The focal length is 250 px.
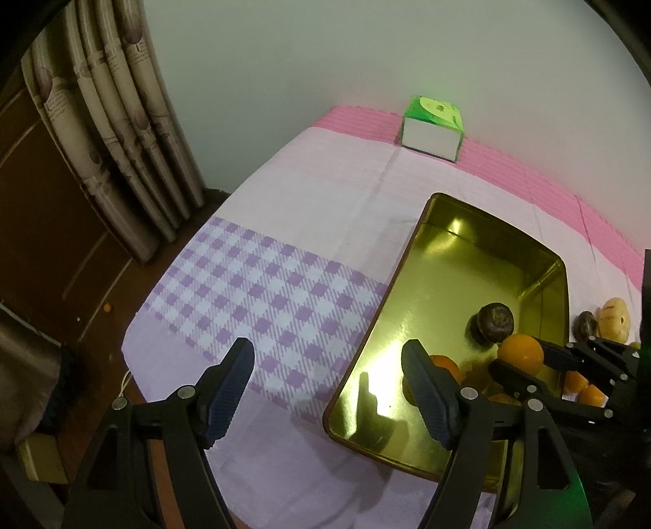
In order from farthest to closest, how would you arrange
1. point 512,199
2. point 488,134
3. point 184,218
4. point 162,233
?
point 184,218
point 162,233
point 488,134
point 512,199

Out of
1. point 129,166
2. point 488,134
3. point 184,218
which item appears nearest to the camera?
point 488,134

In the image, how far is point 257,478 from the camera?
14.2cm

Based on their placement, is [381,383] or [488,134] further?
[488,134]

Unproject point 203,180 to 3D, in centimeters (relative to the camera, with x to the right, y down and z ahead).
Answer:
(-54.2, -42.2, 94.8)

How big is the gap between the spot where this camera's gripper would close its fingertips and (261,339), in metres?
0.10

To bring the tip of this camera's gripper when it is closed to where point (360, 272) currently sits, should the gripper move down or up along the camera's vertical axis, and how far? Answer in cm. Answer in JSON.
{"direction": "up", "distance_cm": 3.8}

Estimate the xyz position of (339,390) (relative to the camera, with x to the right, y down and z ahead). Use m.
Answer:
(0.008, 0.068, 0.138)

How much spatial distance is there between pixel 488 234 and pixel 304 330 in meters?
0.21

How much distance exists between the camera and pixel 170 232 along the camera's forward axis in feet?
2.93

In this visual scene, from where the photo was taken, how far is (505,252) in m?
0.23

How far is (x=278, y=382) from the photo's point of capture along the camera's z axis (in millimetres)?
186

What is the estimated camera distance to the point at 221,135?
683 millimetres

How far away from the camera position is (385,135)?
1.230ft

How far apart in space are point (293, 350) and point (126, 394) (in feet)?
2.84

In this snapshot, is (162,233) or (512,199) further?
(162,233)

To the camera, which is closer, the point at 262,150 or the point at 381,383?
the point at 381,383

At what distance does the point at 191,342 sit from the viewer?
0.662 feet

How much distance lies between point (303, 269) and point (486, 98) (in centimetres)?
45.4

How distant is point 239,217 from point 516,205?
390mm

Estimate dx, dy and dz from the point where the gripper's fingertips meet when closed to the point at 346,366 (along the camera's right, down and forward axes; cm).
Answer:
(1.7, 3.8, 6.1)

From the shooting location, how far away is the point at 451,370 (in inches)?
5.96

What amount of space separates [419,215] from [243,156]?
0.68 m

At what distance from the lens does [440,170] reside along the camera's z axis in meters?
0.32

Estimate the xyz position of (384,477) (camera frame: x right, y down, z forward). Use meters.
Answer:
(0.044, 0.153, 0.141)

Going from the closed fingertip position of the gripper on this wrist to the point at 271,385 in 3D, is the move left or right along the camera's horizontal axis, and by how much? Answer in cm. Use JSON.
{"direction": "left", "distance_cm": 4.4}

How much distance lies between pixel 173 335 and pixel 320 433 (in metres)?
0.16
